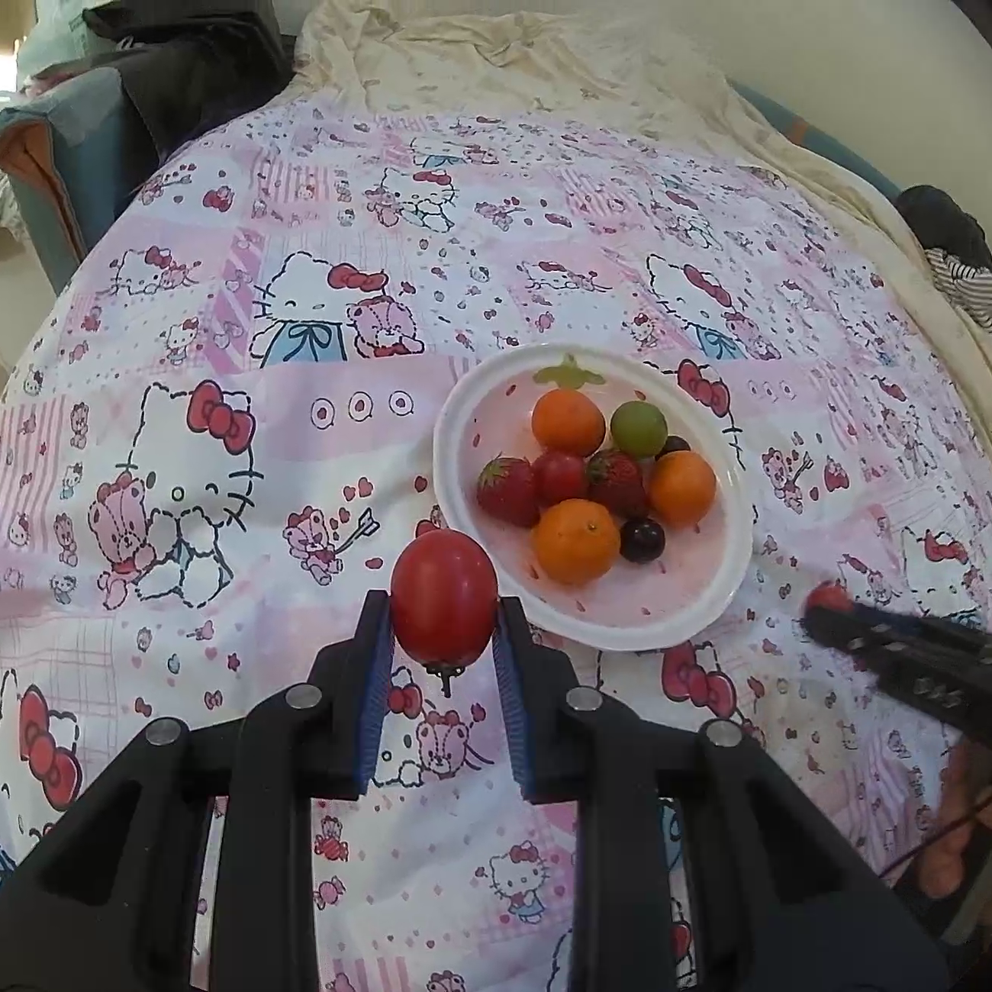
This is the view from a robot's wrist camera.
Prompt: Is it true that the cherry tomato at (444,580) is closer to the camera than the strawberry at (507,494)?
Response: yes

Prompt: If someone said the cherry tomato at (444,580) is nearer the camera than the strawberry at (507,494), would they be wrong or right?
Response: right

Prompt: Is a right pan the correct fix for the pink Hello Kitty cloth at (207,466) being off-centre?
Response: no

